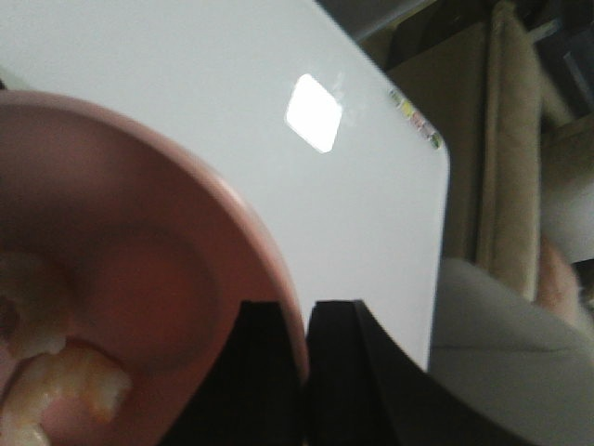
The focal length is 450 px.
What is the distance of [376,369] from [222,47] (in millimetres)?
480

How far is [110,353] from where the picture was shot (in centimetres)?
15.8

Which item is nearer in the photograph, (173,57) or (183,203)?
(183,203)

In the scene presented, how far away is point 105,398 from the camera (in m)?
0.151

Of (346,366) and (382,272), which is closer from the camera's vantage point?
(346,366)

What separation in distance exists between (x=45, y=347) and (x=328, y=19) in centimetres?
60.6

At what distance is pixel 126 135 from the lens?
126 millimetres

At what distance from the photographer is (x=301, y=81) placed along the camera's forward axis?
1.881 feet

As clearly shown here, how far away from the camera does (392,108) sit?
0.698m

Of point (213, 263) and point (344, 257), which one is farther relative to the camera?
point (344, 257)

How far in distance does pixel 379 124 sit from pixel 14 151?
581 mm

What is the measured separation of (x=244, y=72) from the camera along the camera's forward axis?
1.685ft

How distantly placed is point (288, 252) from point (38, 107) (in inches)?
14.78

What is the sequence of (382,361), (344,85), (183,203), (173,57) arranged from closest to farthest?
(382,361) → (183,203) → (173,57) → (344,85)

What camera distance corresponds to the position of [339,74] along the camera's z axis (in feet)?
2.069

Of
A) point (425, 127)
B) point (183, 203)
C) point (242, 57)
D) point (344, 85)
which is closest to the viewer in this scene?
point (183, 203)

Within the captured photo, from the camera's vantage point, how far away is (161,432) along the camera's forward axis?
148 mm

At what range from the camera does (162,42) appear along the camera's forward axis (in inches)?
17.78

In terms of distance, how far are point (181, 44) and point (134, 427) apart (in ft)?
1.323

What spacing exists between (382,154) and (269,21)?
23.4 cm

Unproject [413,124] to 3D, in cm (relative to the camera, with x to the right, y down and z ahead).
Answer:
(18.0, -14.1, 72.8)

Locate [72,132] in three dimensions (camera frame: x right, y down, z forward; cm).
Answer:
(-6.2, -2.2, 12.4)

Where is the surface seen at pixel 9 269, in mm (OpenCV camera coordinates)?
(-93, 18, 147)
